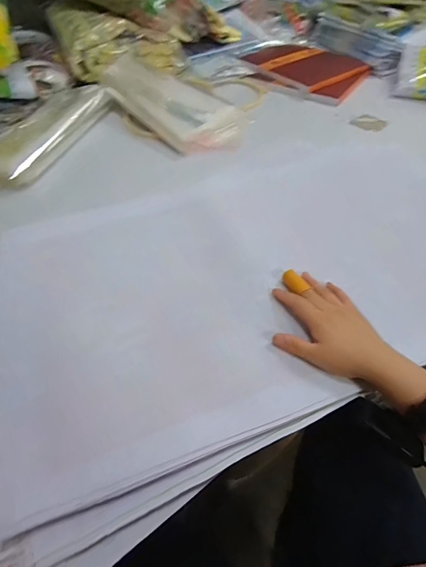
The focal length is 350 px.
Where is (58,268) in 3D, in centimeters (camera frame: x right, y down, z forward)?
(-23.9, -2.3, 53.6)

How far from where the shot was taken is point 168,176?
2.218 feet

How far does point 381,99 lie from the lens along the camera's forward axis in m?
0.879

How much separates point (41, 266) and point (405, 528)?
2.006ft

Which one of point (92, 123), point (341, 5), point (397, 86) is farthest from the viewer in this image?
point (341, 5)

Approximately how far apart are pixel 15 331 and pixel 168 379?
220 millimetres

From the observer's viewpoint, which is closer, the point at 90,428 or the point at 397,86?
the point at 90,428

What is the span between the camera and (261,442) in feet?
1.243

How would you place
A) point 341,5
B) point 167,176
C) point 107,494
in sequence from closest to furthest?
point 107,494 < point 167,176 < point 341,5

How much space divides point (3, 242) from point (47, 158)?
229mm

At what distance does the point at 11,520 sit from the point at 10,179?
57.7 centimetres

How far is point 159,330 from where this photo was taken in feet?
1.526

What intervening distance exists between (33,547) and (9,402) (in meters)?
0.142

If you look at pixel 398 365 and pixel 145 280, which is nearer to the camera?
pixel 398 365

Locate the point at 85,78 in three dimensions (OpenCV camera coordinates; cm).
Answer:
(-32.0, -51.6, 86.6)

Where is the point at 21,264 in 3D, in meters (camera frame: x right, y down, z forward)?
(-0.296, -0.029, 0.533)

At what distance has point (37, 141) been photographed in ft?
2.312

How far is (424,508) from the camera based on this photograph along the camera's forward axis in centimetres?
45.8

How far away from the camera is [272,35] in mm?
1073

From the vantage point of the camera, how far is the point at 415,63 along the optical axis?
0.923m

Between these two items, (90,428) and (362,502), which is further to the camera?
(362,502)

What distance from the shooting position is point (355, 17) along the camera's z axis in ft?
3.336

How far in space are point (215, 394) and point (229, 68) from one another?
0.903 meters
